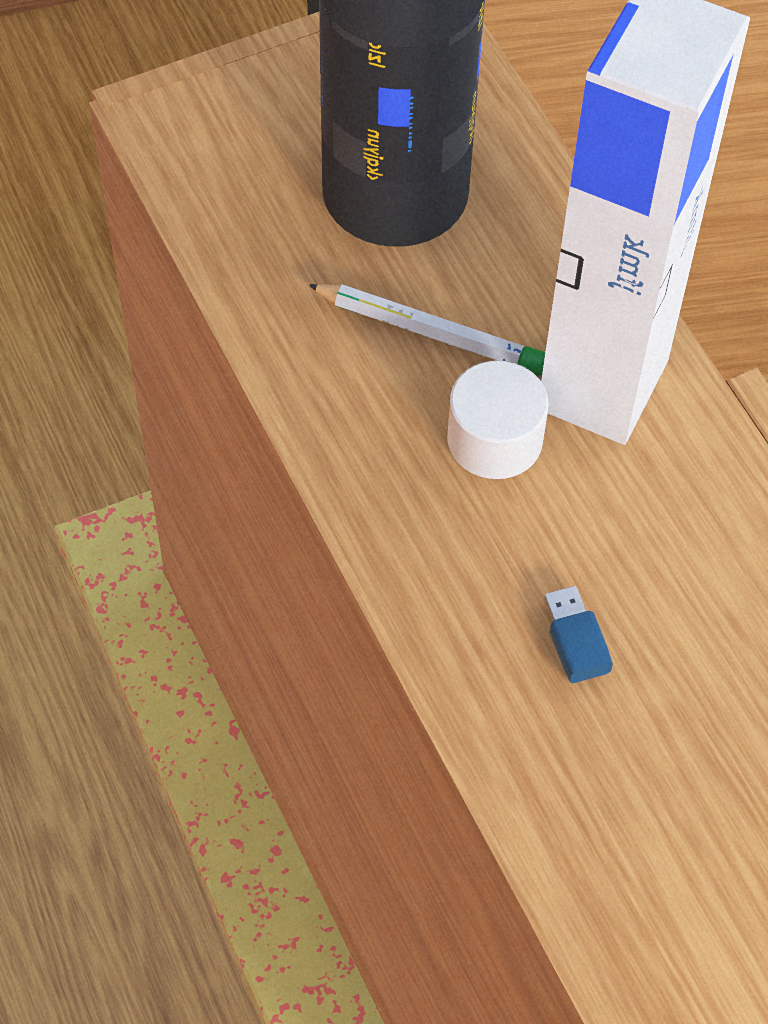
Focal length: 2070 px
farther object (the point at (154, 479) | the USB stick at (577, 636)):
point at (154, 479)
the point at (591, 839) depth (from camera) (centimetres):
70.7
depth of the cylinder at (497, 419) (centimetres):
75.8
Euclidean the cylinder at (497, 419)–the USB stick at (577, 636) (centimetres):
8.6
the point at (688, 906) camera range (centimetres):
69.5
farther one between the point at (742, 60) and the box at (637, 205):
point at (742, 60)
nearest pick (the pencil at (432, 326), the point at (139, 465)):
pencil at (432, 326)
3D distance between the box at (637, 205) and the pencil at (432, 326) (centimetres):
14.9
